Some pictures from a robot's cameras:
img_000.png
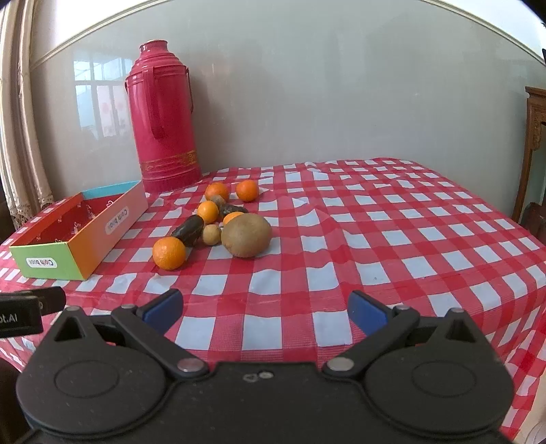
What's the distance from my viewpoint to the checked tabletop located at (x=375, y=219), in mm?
336 millimetres
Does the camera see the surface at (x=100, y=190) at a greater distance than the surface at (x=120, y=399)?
Yes
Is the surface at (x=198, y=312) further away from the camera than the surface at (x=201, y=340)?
Yes
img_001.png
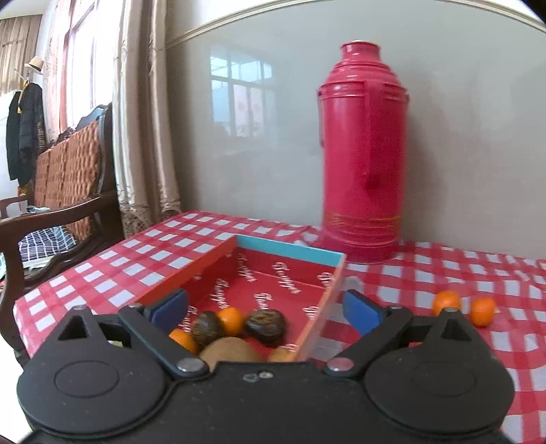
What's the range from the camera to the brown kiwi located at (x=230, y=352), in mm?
193 millimetres
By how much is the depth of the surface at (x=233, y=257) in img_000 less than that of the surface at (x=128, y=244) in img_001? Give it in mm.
210 millimetres
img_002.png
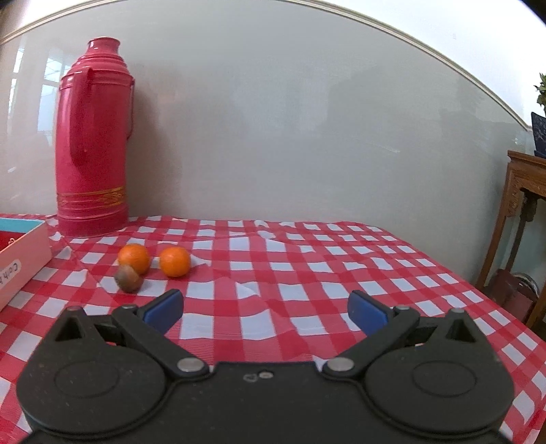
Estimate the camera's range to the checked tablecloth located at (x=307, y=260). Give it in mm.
379 millimetres
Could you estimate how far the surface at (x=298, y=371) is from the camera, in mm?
55 millimetres
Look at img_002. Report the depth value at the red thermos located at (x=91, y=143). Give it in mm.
318 millimetres
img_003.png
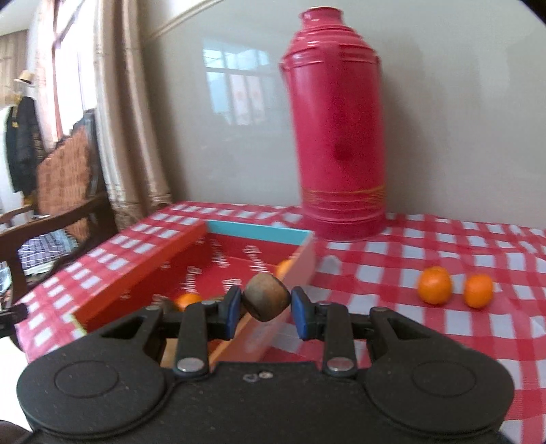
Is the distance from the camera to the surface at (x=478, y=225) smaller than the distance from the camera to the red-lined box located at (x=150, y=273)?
No
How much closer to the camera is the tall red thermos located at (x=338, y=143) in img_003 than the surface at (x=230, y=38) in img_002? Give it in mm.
117 millimetres
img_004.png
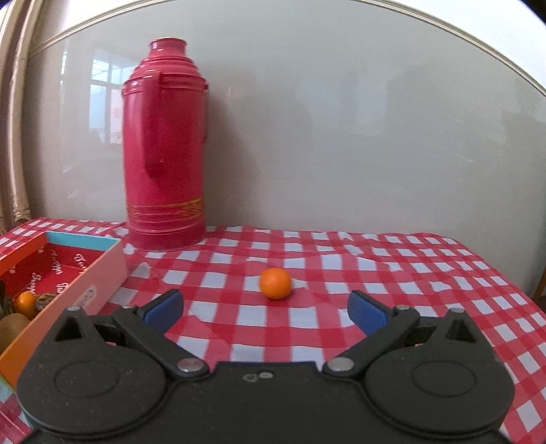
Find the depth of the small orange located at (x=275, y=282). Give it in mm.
282 millimetres
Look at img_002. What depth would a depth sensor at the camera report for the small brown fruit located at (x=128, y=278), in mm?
236 millimetres
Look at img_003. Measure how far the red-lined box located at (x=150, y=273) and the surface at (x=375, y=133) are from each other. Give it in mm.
353 millimetres
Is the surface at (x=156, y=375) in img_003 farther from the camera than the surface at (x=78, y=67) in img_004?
No
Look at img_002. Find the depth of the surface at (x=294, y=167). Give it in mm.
539 millimetres
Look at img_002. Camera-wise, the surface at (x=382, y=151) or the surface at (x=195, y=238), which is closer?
The surface at (x=195, y=238)
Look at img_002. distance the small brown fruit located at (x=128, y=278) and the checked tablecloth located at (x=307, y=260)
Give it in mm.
251 millimetres
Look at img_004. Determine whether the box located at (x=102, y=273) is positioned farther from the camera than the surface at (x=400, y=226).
No
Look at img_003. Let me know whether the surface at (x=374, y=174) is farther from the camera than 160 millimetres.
Yes
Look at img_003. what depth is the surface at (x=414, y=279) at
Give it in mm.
262 millimetres
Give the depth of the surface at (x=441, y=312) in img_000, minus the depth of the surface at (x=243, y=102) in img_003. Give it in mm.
-349 millimetres
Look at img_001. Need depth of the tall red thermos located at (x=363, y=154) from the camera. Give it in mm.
328 millimetres
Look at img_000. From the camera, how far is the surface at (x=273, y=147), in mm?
643 millimetres
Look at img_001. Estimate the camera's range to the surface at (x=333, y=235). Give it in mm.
412 millimetres
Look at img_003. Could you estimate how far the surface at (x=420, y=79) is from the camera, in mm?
323 millimetres
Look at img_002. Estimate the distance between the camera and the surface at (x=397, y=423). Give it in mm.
35 millimetres
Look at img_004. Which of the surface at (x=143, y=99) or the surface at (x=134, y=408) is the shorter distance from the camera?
The surface at (x=134, y=408)
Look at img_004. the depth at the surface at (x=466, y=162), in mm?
459 millimetres
